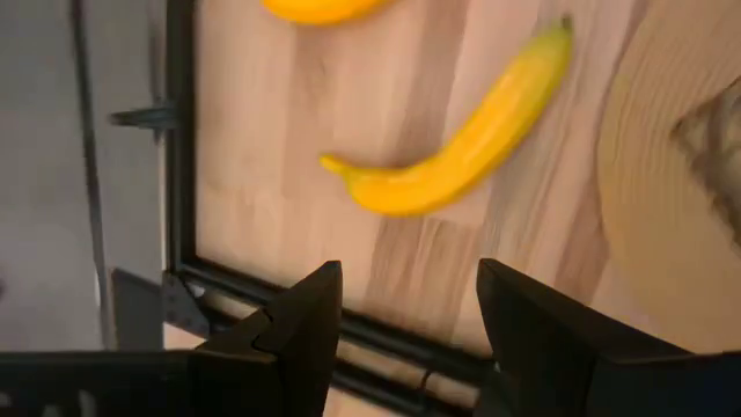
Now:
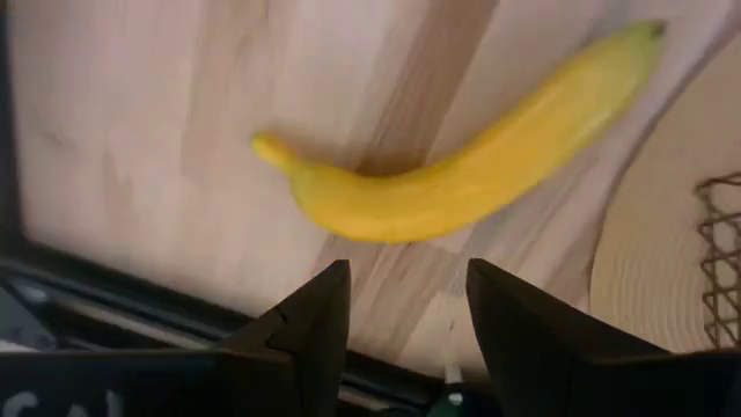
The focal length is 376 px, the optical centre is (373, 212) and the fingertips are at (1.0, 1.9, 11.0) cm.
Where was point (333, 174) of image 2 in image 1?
[375, 172]
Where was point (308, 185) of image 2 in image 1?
[358, 183]
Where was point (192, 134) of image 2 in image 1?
[287, 165]
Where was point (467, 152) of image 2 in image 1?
[462, 131]
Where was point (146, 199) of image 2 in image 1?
[262, 216]
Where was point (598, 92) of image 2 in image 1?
[536, 71]
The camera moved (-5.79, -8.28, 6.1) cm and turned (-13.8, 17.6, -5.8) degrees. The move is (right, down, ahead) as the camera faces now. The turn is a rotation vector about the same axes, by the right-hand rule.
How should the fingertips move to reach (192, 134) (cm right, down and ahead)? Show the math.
In image 1: (287, 165)
Lens distortion: small
Corrected for the turn = (287, 165) rotated by (13.8, -17.6, 5.8) degrees = (151, 37)
Disparity in y = 37 − 134 = -97 px
Pixels from centre = 37 − 212 = -175 px
Depth = (focal length × move down − pixels from centre × move ahead) ÷ disparity = (376 × (-8.28) − (-175) × 6.1) ÷ (-97) = (-3113.28 − (-1067.5)) ÷ (-97) = -2045.78 ÷ (-97) = 21.1 cm
Right of the camera = (x − centre x) × depth ÷ focal length = (192 − 373) × 21.1 ÷ 376 = -10.2 cm
Down from the camera = (y − centre y) × depth ÷ focal length = (134 − 212) × 21.1 ÷ 376 = -4.4 cm
From the fingertips = (right, down, depth) − fingertips = (-10.2, -4.4, 21.1) − (1.0, 1.9, 11.0) = (-11.2, -6.3, 10.1) cm
Between the fingers? no
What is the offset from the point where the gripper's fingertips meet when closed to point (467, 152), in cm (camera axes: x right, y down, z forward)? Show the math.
In image 1: (462, 131)
Lens distortion: small
Corrected for the turn = (462, 131) rotated by (13.8, -17.6, 5.8) degrees = (360, 37)
Disparity in y = 37 − 152 = -115 px
Pixels from centre = 37 − 212 = -175 px
Depth = (focal length × move down − pixels from centre × move ahead) ÷ disparity = (376 × (-8.28) − (-175) × 6.1) ÷ (-115) = (-3113.28 − (-1067.5)) ÷ (-115) = -2045.78 ÷ (-115) = 17.8 cm
Right of the camera = (x − centre x) × depth ÷ focal length = (467 − 373) × 17.8 ÷ 376 = 4.5 cm
Down from the camera = (y − centre y) × depth ÷ focal length = (152 − 212) × 17.8 ÷ 376 = -2.8 cm
From the fingertips = (right, down, depth) − fingertips = (4.5, -2.8, 17.8) − (1.0, 1.9, 11.0) = (3.5, -4.7, 6.8) cm
Between the fingers? no
